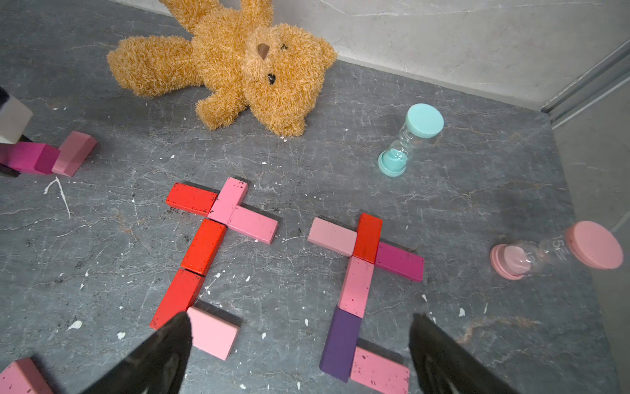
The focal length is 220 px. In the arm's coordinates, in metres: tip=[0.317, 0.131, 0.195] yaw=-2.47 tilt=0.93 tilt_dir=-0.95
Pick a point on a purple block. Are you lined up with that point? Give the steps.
Purple block: pixel (338, 356)
Spot straight below the gripper: (292, 318)
Error right in the picture ≈ 0.050 m
Error up in the picture ≈ -0.033 m
Picture right, in the arm's axes = (cos(yaw), sin(yaw)) = (cos(-2.47), sin(-2.47)) = (-0.783, -0.622)
Picture up, in the arm's axes = (-sin(yaw), cos(yaw)) = (0.622, -0.783)
Move = error right × picture right + error up × picture up = 0.050 × (-0.783, -0.622) + (-0.033) × (0.622, -0.783) = (-0.060, -0.005) m
Target = tip + move = (0.317, 0.131) + (-0.060, -0.005) = (0.257, 0.126) m
Distance to move = √((-0.060)² + (-0.005)²) = 0.060 m
Lined up (within 0.02 m)? 0.060 ≥ 0.02, so no
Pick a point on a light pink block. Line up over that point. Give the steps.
Light pink block: pixel (329, 235)
Spot straight below the gripper: (292, 318)
Error right in the picture ≈ 0.045 m
Error up in the picture ≈ 0.090 m
Picture right, in the arm's axes = (cos(yaw), sin(yaw)) = (cos(-2.47), sin(-2.47)) = (-0.783, -0.622)
Picture up, in the arm's axes = (-sin(yaw), cos(yaw)) = (0.622, -0.783)
Move = error right × picture right + error up × picture up = 0.045 × (-0.783, -0.622) + 0.090 × (0.622, -0.783) = (0.021, -0.098) m
Target = tip + move = (0.317, 0.131) + (0.021, -0.098) = (0.338, 0.033) m
Distance to move = √(0.021² + (-0.098)²) = 0.100 m
Lined up before the move (within 0.02 m)? 0.100 ≥ 0.02, so no
